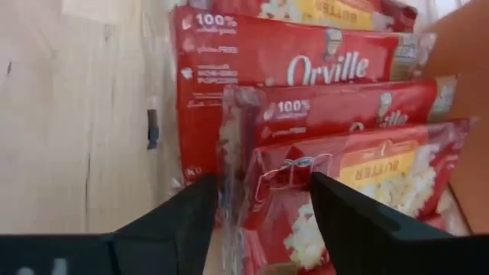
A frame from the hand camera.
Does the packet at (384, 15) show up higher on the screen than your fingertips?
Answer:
Yes
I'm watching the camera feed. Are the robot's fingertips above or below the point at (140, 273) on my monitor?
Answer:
Above
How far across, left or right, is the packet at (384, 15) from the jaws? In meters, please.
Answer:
Right by 0.088 meters
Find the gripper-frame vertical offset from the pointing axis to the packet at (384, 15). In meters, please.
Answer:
Up by 0.076 meters
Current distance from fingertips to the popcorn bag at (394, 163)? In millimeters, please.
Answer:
76 millimeters
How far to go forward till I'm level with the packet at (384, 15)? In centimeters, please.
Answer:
9.4 centimeters
